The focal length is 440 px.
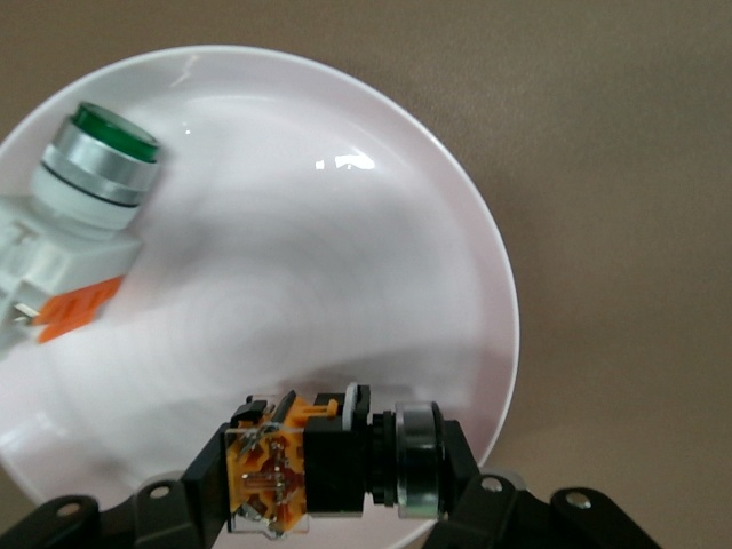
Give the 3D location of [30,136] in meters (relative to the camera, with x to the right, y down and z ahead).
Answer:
(-0.099, -0.041, 0.128)

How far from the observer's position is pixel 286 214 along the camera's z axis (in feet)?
0.487

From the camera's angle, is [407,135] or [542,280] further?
[542,280]

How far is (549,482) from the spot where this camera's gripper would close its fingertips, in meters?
0.085

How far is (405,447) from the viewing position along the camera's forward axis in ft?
0.426

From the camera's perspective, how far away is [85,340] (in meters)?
0.158

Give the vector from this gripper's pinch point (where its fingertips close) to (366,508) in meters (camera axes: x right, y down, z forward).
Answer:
(0.010, 0.027, 0.001)

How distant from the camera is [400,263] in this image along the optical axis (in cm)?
15.0

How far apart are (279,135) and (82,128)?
0.179 feet

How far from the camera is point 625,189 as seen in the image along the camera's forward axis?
0.489ft

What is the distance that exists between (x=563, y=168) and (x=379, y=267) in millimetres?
70

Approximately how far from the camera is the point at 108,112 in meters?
0.129

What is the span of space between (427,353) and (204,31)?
12.9 centimetres

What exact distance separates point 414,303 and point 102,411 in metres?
0.122

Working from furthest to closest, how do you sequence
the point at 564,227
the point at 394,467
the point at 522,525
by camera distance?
the point at 564,227 → the point at 394,467 → the point at 522,525

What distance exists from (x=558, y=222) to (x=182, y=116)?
128mm

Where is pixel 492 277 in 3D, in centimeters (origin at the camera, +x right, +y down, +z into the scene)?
(4.0, 0.0, 14.3)

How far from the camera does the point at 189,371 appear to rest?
0.161 metres

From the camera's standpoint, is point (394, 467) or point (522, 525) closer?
point (522, 525)

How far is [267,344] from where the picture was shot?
158 mm

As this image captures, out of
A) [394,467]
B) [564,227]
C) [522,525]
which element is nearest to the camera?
[522,525]

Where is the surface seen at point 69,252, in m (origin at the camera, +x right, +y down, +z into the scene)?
(-0.085, -0.007, 0.124)

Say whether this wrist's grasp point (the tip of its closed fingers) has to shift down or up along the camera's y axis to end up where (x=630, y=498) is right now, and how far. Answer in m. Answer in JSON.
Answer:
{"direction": "down", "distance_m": 0.028}

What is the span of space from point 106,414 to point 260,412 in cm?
6.8

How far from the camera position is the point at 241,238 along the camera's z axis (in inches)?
5.95

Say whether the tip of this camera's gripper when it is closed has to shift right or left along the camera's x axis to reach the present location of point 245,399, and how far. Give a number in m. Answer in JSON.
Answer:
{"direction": "left", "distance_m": 0.035}
